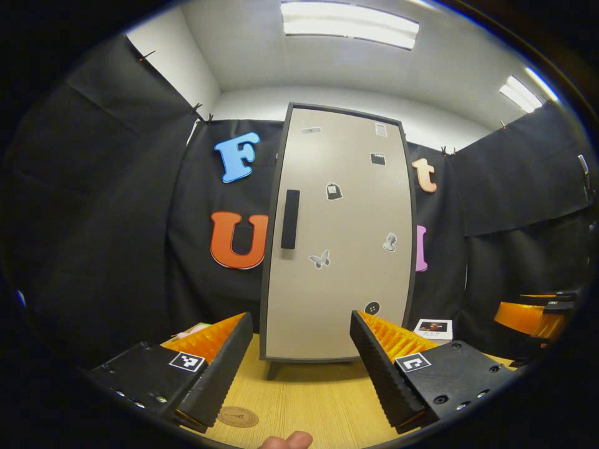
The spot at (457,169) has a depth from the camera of 37.0 in.
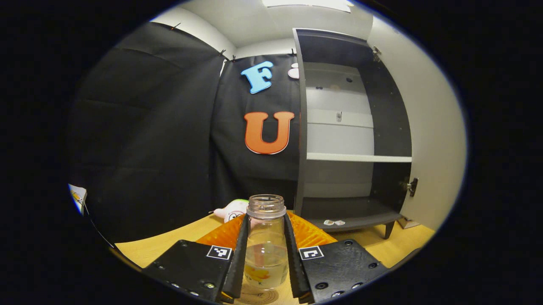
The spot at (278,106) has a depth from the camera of 31.0 in.
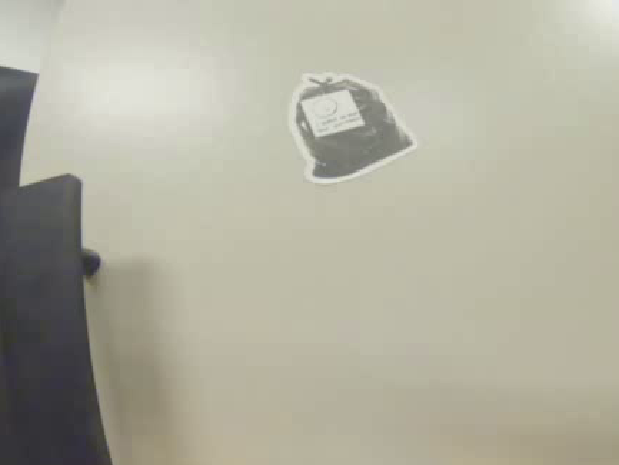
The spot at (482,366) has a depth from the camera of 5.8 in.
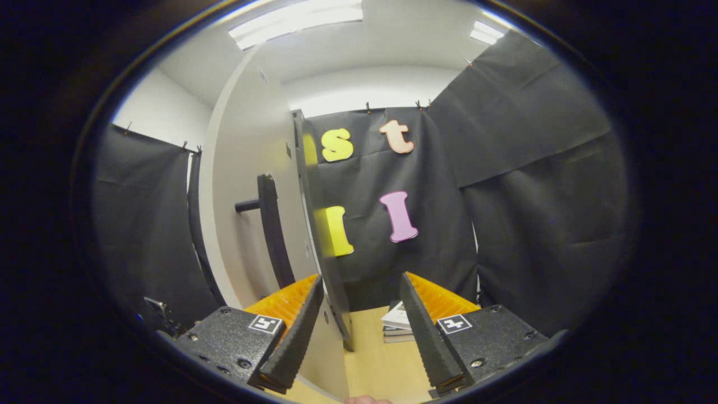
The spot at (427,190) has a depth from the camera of 38.5 in.
